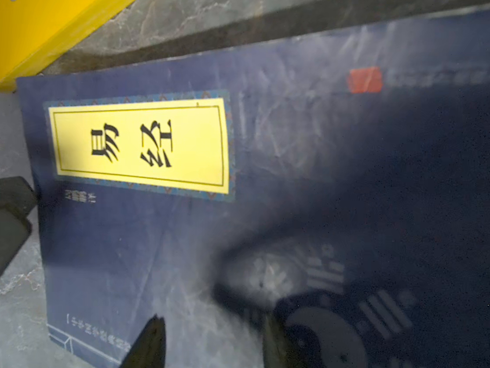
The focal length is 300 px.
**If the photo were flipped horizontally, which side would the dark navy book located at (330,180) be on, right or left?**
left

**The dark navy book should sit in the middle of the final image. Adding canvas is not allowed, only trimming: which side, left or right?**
left

